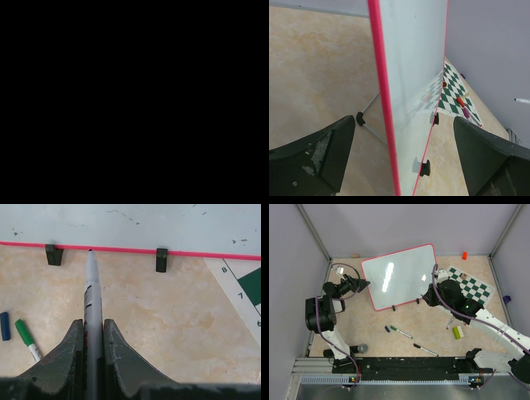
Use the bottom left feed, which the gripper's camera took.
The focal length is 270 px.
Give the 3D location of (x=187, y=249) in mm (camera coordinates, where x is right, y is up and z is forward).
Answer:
(67, 62, 330)

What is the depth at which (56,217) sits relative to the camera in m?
0.34

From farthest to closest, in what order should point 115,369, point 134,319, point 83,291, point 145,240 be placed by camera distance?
point 83,291 > point 134,319 > point 145,240 > point 115,369

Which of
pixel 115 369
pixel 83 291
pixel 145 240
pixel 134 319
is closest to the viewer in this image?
pixel 115 369

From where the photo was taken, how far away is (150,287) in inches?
14.32

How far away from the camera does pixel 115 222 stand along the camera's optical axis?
0.33m

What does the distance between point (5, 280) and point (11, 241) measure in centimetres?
6.3

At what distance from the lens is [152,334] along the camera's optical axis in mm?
356

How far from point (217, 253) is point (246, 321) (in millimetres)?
88

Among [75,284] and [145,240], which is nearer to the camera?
[145,240]

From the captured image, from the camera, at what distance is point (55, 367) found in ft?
0.26

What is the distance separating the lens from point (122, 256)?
0.38 m

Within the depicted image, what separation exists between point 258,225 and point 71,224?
0.715 feet

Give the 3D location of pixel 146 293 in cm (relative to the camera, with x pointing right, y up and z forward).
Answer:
(2.0, 1.2, 36.4)

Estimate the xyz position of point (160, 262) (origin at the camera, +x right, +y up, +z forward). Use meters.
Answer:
(0.036, 0.049, 0.337)

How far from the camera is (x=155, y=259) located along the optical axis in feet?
1.20

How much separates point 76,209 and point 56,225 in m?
0.04

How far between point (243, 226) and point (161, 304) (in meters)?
0.13

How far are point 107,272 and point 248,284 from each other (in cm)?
17.7

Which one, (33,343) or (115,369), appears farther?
(33,343)

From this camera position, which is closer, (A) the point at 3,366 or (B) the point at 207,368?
(B) the point at 207,368

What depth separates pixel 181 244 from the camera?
0.33m

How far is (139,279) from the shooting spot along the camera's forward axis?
368 mm
